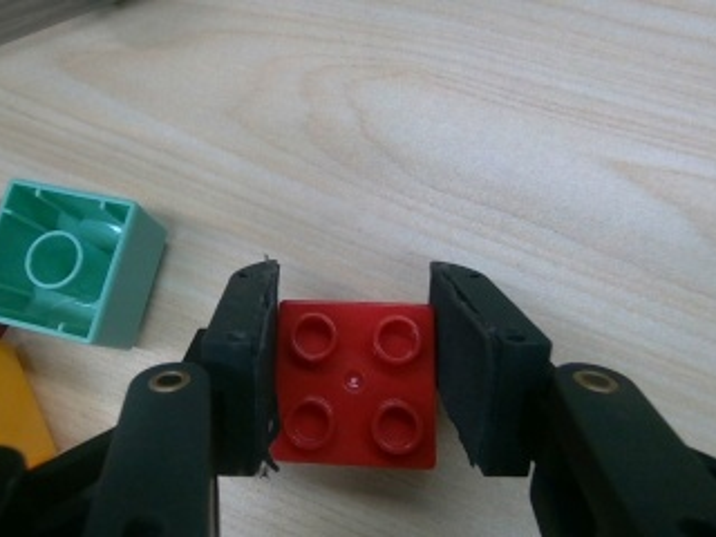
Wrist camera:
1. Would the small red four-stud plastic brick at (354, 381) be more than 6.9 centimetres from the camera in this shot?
Yes
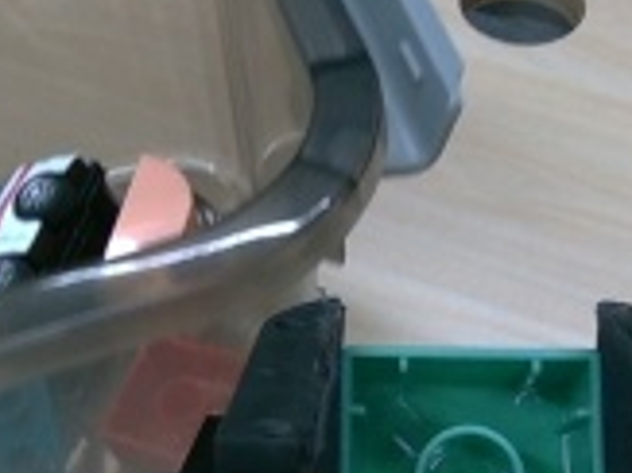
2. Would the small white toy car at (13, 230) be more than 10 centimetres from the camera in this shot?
Yes
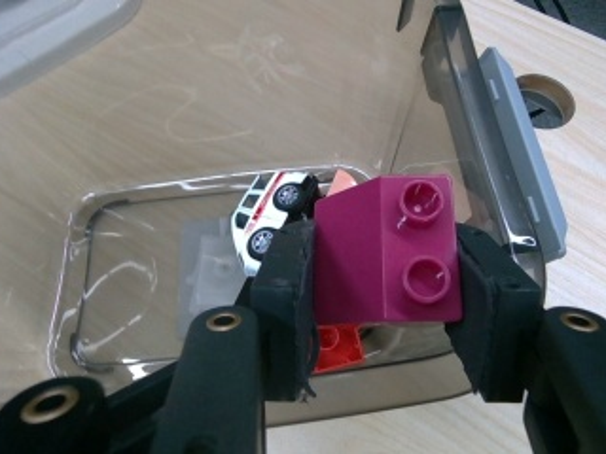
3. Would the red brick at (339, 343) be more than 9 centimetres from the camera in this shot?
Yes
